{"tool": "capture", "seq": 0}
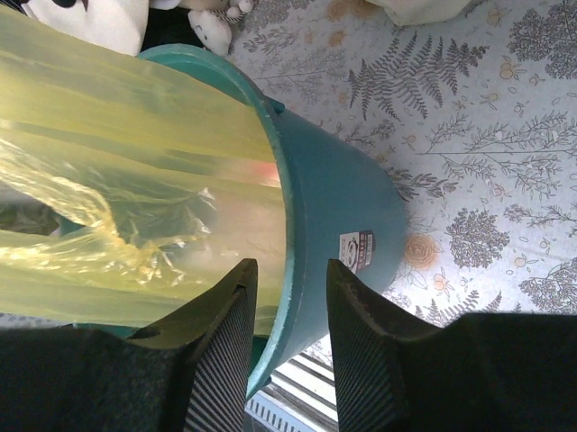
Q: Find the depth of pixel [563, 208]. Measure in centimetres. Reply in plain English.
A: 31.8 cm from the camera.
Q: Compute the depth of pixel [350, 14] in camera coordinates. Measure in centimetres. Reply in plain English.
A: I'd estimate 44.1 cm.
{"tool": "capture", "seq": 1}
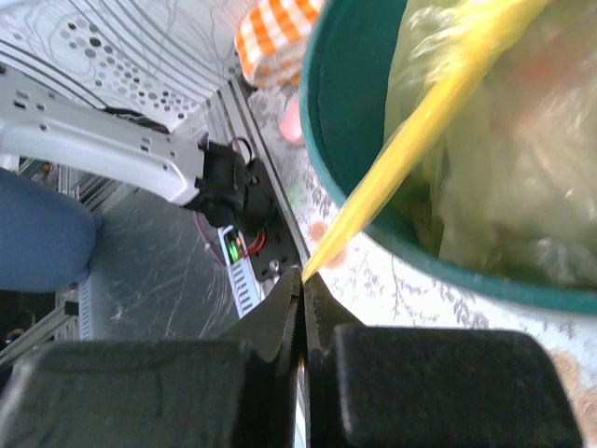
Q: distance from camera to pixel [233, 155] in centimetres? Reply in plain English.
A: 44.3 cm.
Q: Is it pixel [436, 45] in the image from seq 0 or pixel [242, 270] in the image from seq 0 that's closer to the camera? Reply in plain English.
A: The nearer one is pixel [242, 270] in the image from seq 0.
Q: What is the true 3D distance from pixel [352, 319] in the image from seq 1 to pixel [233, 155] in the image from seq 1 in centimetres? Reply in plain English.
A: I get 38.2 cm.
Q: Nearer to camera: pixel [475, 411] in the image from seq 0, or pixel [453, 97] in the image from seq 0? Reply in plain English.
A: Pixel [475, 411] in the image from seq 0 is closer.
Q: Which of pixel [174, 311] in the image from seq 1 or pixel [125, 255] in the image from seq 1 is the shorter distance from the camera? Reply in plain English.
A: Looks like pixel [174, 311] in the image from seq 1.
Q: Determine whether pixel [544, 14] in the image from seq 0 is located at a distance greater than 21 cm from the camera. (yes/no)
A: Yes
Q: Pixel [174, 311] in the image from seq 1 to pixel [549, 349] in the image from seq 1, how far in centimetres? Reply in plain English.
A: ~50.3 cm
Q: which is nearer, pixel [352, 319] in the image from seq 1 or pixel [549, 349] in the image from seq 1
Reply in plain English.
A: Should be pixel [352, 319] in the image from seq 1.
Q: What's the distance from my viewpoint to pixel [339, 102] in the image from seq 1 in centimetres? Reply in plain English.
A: I'd say 20.3 cm.
